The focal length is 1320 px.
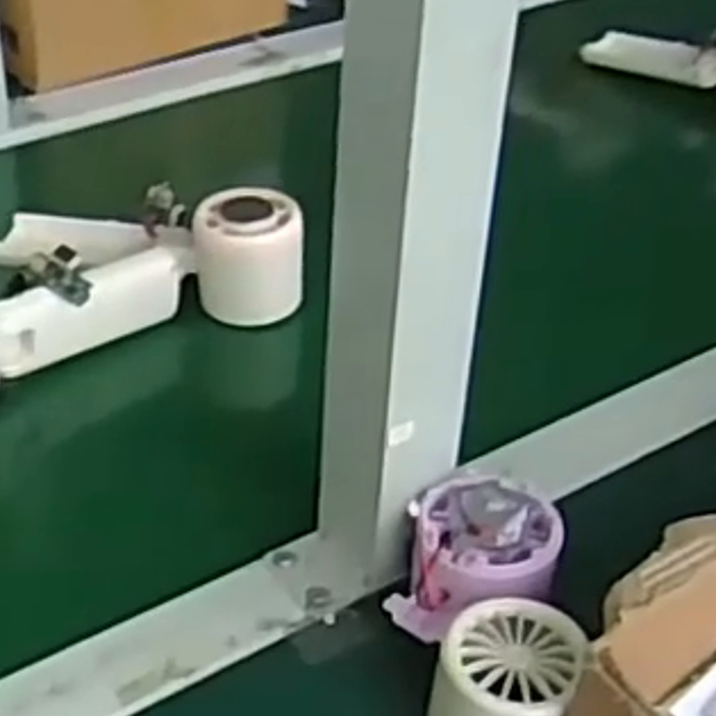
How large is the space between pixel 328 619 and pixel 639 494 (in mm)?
177

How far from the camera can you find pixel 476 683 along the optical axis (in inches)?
18.00

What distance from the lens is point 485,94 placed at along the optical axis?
0.433 meters

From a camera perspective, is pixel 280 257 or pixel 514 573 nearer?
pixel 514 573

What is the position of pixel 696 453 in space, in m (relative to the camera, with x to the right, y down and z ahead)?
(0.158, 0.045, 0.619)

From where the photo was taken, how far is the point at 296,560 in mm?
550

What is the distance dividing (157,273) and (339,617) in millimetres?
218

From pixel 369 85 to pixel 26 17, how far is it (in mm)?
486

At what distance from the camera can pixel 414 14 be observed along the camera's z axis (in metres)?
0.401

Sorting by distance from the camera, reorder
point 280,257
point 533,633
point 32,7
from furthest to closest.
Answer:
point 32,7, point 280,257, point 533,633

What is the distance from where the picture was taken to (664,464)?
2.045 feet

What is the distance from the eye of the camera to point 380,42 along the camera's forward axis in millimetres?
417

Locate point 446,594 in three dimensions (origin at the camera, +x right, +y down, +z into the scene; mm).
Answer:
(34, 90, 501)

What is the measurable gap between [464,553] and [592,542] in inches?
5.90

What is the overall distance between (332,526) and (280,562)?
0.088 feet

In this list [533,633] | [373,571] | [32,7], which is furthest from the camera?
[32,7]

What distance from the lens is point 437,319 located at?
1.564ft

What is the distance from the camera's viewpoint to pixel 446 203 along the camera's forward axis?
0.445m

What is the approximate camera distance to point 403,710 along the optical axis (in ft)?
1.620

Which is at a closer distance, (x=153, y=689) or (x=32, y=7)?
(x=153, y=689)

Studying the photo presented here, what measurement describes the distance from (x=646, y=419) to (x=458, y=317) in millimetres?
207

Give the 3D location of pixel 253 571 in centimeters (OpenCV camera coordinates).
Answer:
(-4.4, 8.9, 54.5)
